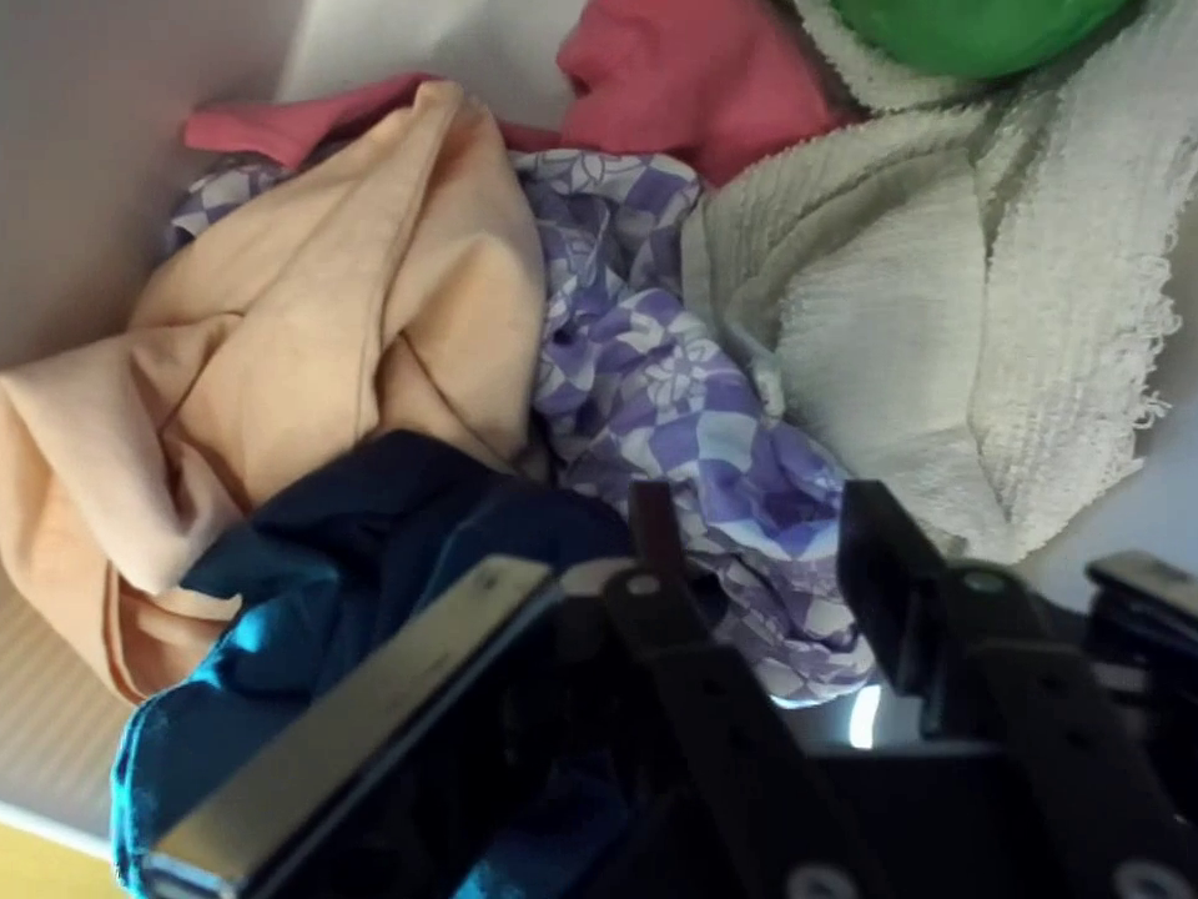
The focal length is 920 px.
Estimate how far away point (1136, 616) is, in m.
0.118
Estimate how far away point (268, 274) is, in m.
0.264
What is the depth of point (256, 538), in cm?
23.6
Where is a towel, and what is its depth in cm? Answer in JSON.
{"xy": [906, 350], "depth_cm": 25.6}
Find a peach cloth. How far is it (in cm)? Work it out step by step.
Position in the image: (347, 299)
Opposite edges: (9, 579), (536, 230)
Size in pixels = sqrt((536 - 9)**2 + (579 - 230)**2) = 632 px
Real size ~ 17.0 cm
Distance from the camera = focal length * real size / size in pixels = 920 * 17.0 / 632 = 24.7 cm
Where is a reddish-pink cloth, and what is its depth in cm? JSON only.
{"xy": [695, 83], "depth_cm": 27.4}
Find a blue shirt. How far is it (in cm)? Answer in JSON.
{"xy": [382, 538], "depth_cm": 24.4}
